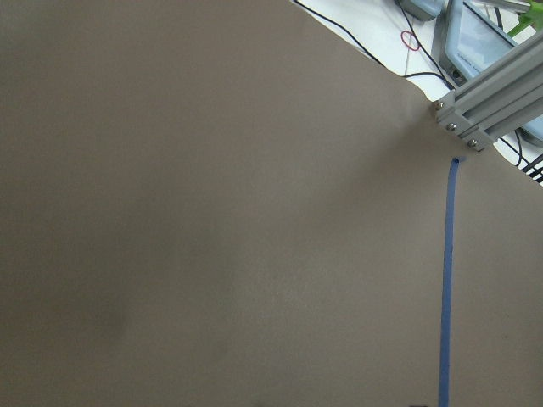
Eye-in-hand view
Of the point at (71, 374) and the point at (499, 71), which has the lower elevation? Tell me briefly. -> The one that's lower is the point at (71, 374).
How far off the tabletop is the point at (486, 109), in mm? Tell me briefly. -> Measured up from the tabletop, the point at (486, 109) is at 48 millimeters.
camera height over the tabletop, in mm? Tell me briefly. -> The camera is 227 millimeters above the tabletop.
